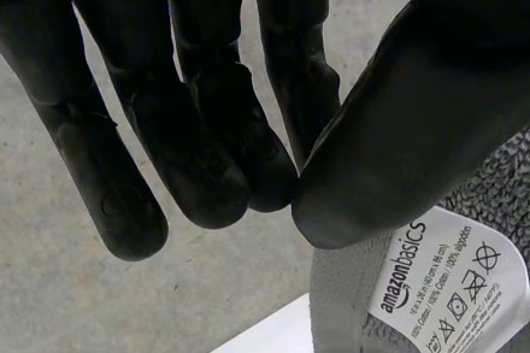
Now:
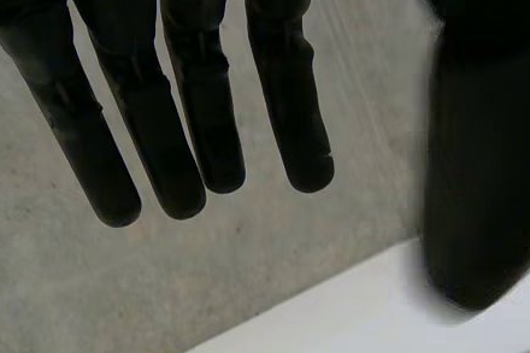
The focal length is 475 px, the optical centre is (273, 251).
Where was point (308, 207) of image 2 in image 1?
[236, 261]
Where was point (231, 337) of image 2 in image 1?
out of view
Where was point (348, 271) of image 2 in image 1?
[274, 314]
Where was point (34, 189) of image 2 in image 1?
out of view
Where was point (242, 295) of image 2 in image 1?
[183, 344]
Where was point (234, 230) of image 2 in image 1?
[172, 289]
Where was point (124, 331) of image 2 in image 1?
out of view
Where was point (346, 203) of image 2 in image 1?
[269, 255]
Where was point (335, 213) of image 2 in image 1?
[260, 265]
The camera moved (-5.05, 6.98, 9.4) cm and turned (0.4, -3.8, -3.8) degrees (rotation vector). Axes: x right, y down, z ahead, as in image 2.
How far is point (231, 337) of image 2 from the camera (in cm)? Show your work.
In image 1: out of view, so can't triangulate
Estimated depth ≈ 49.5 cm
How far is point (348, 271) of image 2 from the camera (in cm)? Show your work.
In image 1: (274, 314)
Lens distortion: small
Corrected for the turn = (274, 314) rotated by (-0.4, 3.8, 3.8) degrees = (301, 318)
Shift in x = 301 − 348 = -47 px
Pixels from centre = 301 − 273 = 28 px
Depth = (focal length × move right − pixels from centre × move ahead) / shift = (475 × (-5.05) − 28 × 9.4) / (-47) = (-2398.75 − 263.2) / (-47) = -2661.95 / (-47) = 56.6 cm
